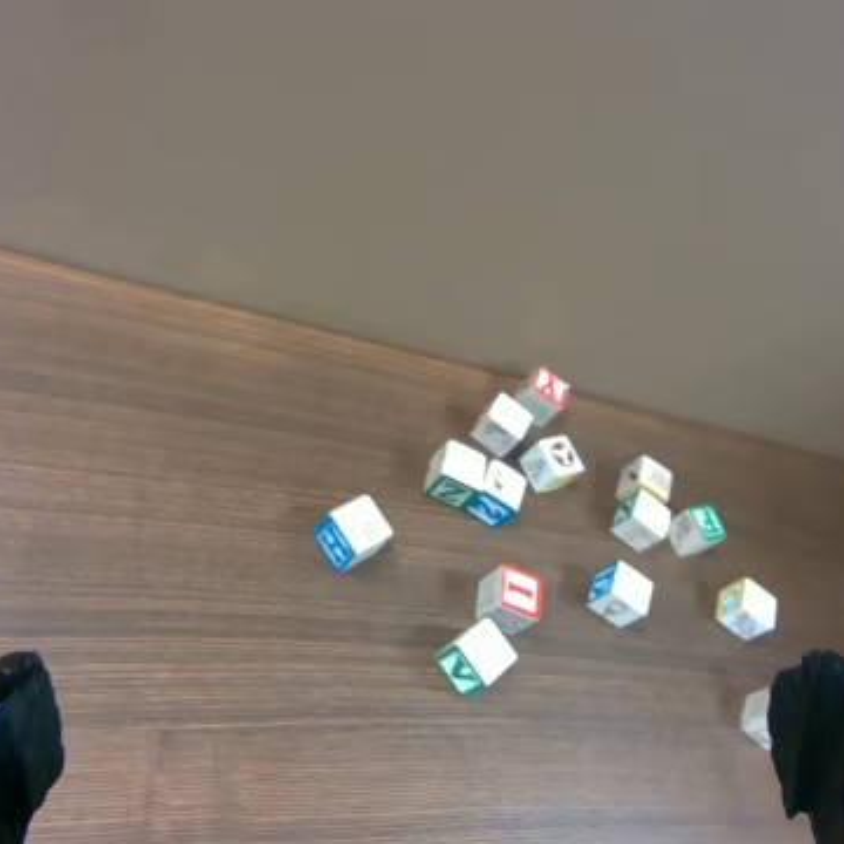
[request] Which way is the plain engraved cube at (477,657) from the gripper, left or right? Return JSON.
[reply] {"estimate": "right"}
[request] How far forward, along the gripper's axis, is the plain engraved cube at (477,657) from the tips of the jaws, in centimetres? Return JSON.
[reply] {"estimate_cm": 26.3}
